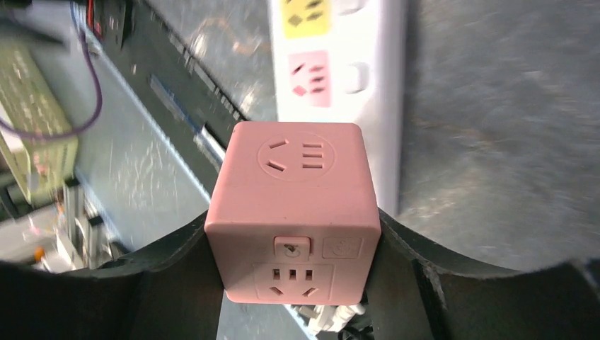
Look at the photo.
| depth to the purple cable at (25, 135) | 53.1 centimetres |
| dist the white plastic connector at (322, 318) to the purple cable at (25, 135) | 59.9 centimetres |
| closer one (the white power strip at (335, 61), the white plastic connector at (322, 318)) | the white power strip |
